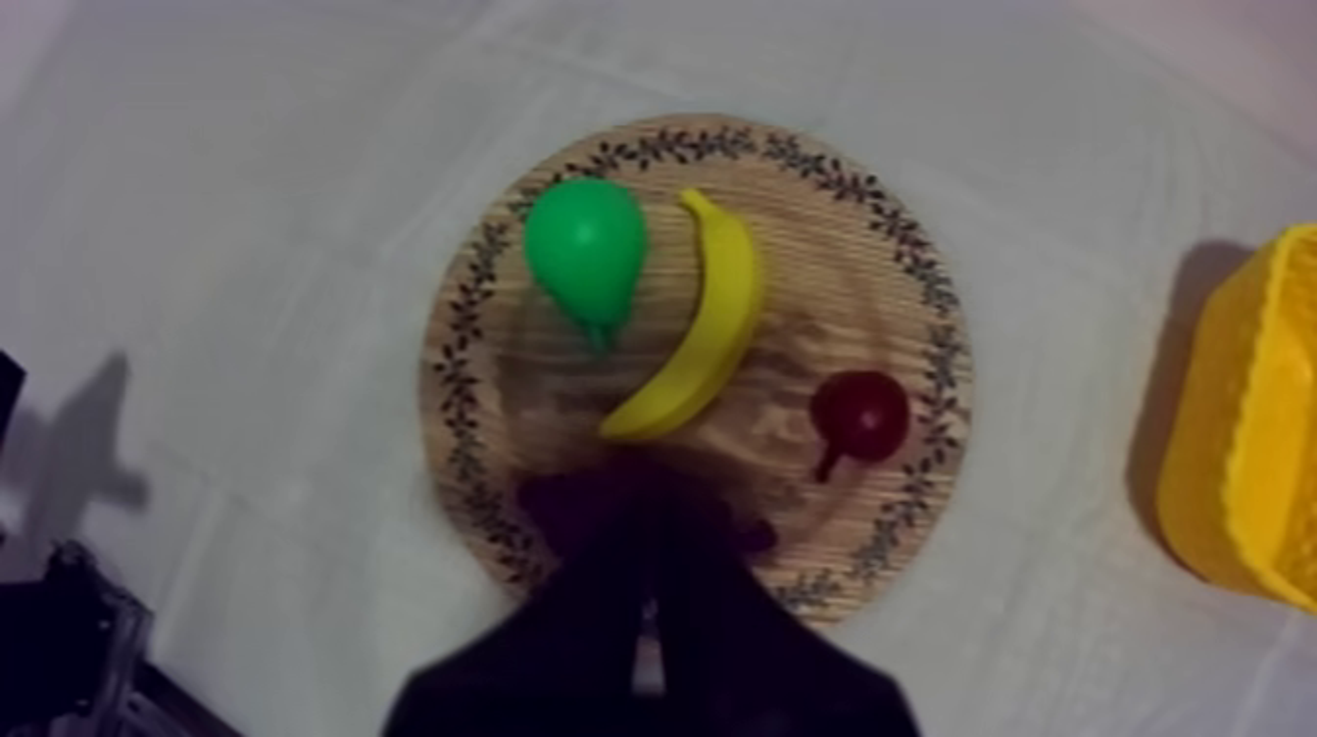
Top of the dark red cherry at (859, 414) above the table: 4.4 cm.
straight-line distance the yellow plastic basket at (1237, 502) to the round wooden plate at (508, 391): 39.0 cm.
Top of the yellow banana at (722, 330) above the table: 3.6 cm.
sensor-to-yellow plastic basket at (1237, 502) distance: 29.8 cm.
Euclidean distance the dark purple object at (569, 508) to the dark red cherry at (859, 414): 15.0 cm.
